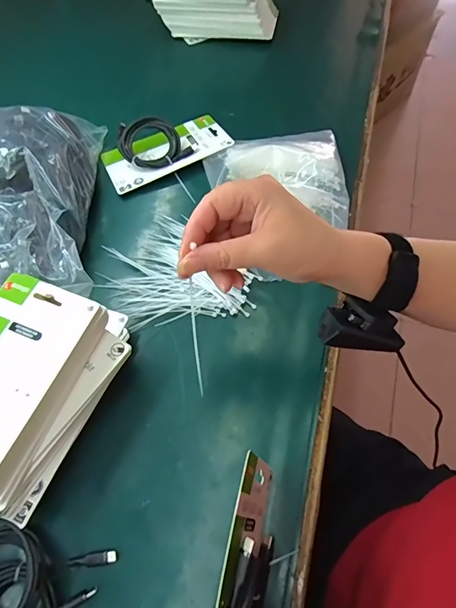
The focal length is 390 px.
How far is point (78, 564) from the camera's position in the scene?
1.115ft

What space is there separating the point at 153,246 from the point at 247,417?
0.240m

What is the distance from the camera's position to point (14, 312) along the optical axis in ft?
1.184

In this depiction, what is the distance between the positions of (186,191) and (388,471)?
461mm

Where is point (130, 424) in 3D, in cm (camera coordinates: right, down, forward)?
(-9.7, 11.9, 39.0)

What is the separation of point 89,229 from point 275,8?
543mm

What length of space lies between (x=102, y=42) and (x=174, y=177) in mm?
729

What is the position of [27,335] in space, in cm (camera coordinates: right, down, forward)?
(-17.8, 2.8, 35.0)

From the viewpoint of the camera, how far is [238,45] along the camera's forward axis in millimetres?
725

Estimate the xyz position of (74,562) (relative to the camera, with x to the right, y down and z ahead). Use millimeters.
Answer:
(-132, 223, 340)

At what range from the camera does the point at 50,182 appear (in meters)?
0.455

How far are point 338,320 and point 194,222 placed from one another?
0.479 feet

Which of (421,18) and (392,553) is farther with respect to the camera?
(421,18)

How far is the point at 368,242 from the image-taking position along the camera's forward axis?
300 millimetres

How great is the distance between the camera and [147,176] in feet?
1.798

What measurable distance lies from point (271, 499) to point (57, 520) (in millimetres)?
193

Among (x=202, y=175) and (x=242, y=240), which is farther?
(x=202, y=175)

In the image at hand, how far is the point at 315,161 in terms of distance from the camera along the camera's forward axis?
1.680ft

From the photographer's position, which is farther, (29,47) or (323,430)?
(29,47)

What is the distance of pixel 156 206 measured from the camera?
1.764 ft

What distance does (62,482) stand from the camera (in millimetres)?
364

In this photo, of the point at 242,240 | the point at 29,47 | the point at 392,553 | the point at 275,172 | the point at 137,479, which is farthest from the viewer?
the point at 29,47

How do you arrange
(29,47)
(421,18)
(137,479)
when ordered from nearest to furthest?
(137,479)
(29,47)
(421,18)
